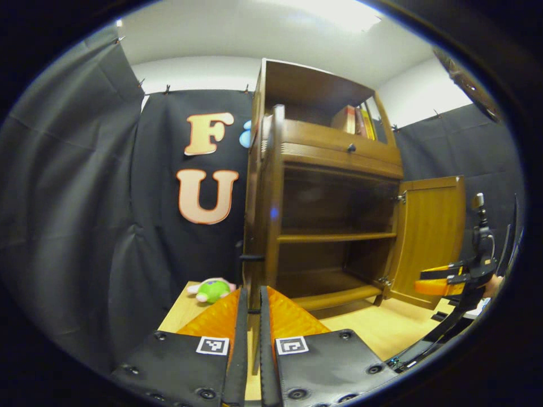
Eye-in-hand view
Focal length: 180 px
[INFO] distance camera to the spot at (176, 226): 35 in
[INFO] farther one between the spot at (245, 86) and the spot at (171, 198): The spot at (245, 86)
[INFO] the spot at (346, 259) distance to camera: 37 in
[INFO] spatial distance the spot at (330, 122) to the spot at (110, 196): 50 in
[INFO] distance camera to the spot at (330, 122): 37 in
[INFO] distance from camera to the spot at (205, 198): 35 in
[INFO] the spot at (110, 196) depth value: 24 in
